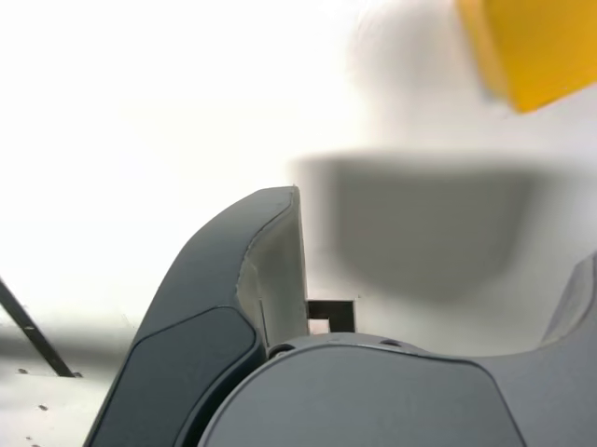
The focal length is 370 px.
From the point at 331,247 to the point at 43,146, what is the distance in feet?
0.57

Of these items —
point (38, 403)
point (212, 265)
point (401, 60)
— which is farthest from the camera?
point (38, 403)

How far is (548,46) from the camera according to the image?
13.5 cm

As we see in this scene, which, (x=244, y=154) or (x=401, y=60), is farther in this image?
(x=244, y=154)

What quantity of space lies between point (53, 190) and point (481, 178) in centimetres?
24.2

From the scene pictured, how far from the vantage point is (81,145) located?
20.1 centimetres

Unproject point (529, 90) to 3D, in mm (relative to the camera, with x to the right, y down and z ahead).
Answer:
(93, -53, 144)

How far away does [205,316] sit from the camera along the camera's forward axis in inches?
2.88

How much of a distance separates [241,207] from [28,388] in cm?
41.4

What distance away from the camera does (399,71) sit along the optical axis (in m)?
0.15

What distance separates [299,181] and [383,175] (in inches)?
1.67

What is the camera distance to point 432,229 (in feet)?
0.63

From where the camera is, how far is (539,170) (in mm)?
166

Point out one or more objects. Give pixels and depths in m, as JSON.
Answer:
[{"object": "yellow cube", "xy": [528, 47], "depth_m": 0.136}]

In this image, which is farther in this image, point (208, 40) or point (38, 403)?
point (38, 403)

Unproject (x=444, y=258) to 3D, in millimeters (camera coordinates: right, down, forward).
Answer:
(82, 19, 201)

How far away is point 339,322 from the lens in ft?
0.80

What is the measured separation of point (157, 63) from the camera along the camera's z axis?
16.9 centimetres
